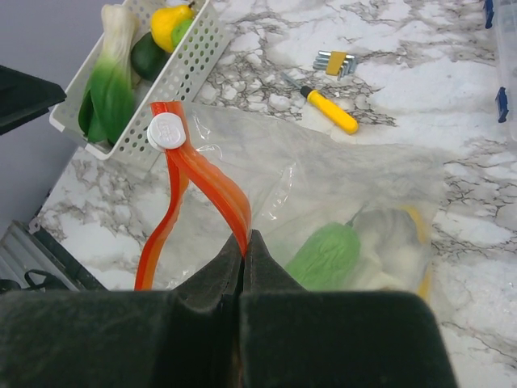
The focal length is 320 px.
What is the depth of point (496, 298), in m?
0.286
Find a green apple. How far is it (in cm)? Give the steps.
Location: (180, 30)
Edge pixels: (172, 42), (186, 20)
Apparent span = sqrt((186 - 172)**2 + (42 - 20)**2) = 26 px
Real span ~ 4.1 cm
Distance from the camera = focal length * real span / apparent span = 320 * 4.1 / 26 = 50.5 cm
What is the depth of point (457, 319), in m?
0.293
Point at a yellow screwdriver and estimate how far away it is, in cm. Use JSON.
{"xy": [342, 119], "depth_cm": 39.1}
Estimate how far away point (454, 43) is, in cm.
37.7
